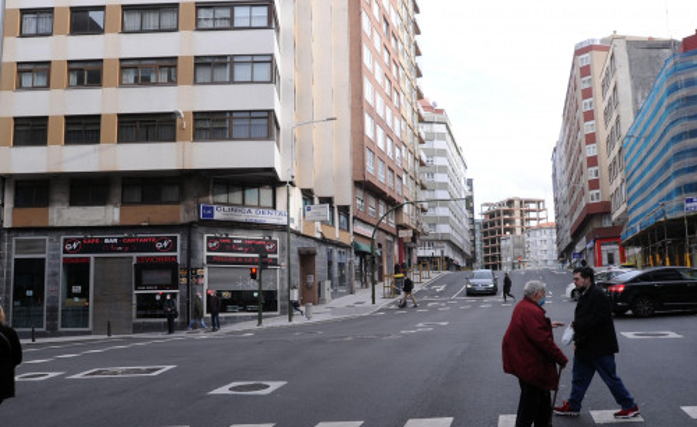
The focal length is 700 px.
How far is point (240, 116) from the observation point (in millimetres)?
31418

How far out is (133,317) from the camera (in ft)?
103

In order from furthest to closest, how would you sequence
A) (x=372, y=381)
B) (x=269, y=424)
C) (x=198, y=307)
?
1. (x=198, y=307)
2. (x=372, y=381)
3. (x=269, y=424)

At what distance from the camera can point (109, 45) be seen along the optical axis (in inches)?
1275

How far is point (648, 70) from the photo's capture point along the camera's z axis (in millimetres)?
69284

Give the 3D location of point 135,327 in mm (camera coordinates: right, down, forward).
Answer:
(-9510, 5073, 31165)

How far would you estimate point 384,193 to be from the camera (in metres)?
56.5

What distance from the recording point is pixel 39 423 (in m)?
9.18

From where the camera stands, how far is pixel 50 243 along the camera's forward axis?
1248 inches

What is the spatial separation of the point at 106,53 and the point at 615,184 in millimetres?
59684

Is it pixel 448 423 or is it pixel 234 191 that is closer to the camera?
pixel 448 423

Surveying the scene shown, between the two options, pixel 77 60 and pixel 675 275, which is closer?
pixel 675 275

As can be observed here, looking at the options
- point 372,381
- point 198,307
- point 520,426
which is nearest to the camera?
point 520,426

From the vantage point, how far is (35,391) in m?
12.4

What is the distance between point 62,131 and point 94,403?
2402 centimetres

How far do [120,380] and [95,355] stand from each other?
6.75m

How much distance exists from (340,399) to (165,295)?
23.0 metres

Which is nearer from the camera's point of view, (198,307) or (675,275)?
(675,275)

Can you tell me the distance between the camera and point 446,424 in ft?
25.3

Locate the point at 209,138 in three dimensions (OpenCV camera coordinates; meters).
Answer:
(-6.24, -3.36, 31.26)

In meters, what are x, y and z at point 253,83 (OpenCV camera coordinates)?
(-4.36, -5.95, 31.67)

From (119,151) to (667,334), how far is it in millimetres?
23879

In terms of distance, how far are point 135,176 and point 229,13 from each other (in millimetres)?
8749
